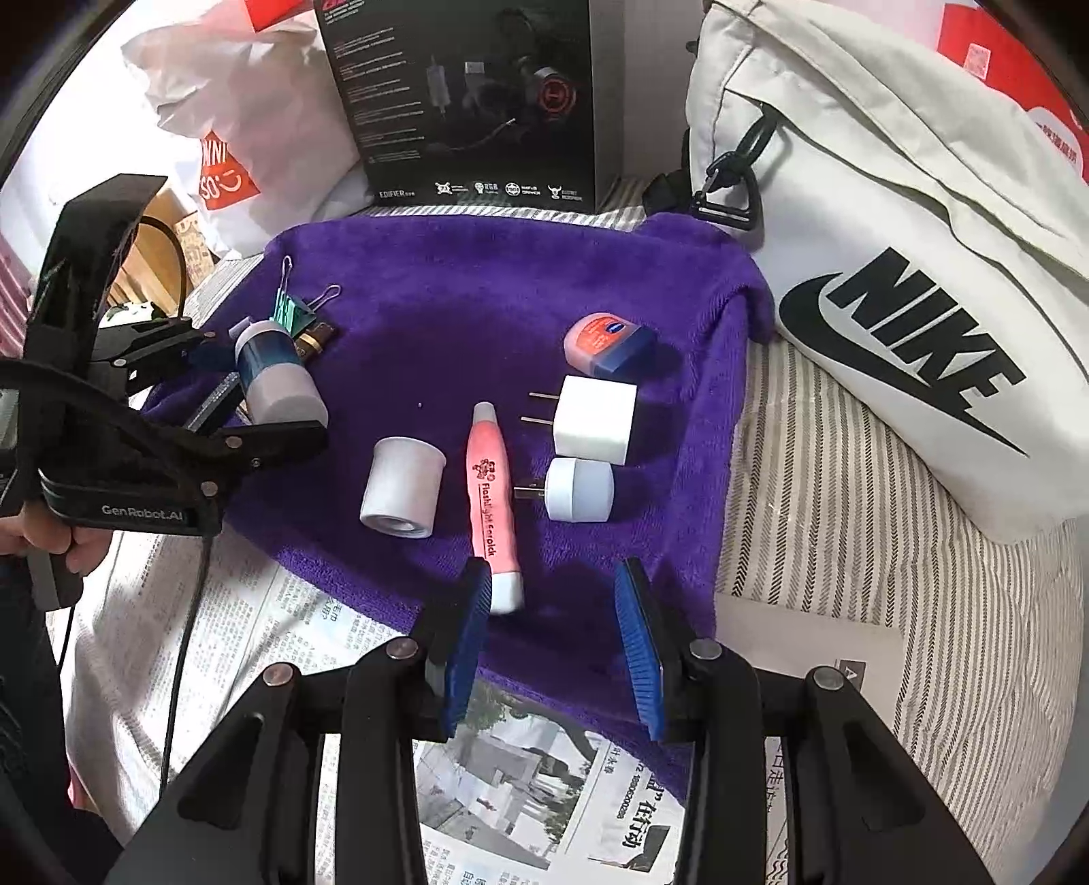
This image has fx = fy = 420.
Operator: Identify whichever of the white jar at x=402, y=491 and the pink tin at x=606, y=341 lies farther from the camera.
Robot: pink tin
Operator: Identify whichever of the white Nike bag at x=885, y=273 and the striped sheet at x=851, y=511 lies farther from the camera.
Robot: striped sheet
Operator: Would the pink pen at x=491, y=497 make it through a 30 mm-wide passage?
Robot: yes
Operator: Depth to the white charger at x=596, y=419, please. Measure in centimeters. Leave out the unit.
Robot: 15.1
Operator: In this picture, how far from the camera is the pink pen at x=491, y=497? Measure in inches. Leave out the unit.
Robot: 6.0
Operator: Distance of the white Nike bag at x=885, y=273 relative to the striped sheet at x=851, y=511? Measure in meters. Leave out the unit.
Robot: 0.107
